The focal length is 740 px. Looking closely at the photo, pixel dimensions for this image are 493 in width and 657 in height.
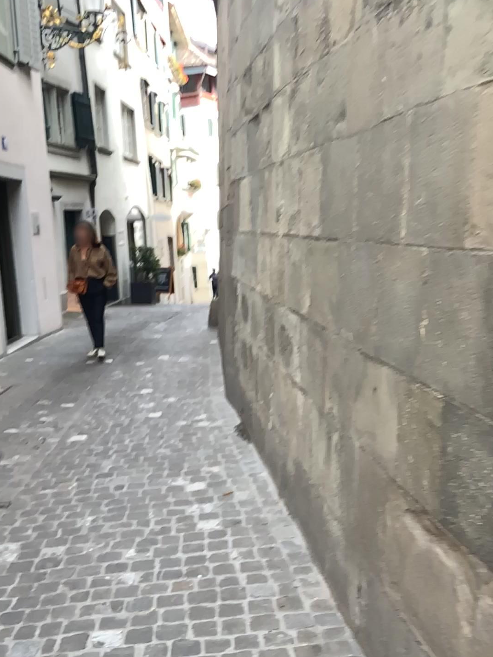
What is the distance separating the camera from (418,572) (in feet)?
6.49

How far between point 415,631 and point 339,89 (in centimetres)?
183

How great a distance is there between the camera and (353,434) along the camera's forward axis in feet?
8.52

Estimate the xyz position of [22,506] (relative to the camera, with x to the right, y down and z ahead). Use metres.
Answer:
(-1.20, 0.96, 3.96)

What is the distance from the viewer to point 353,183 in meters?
2.53

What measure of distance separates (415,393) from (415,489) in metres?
0.27

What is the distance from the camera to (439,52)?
1868 millimetres

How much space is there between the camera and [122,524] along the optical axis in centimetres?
361

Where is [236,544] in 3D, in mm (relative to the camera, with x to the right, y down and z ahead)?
(-47, 984, 3317)

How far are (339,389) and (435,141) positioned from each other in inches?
45.4

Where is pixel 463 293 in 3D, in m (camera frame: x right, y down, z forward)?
(0.50, -0.08, 1.68)

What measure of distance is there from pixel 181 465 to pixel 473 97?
3272 mm

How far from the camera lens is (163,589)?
293 cm

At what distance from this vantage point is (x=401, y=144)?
207cm

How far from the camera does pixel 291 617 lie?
8.77 ft

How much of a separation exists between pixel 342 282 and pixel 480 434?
1153 millimetres

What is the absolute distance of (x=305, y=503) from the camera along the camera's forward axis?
11.0 ft
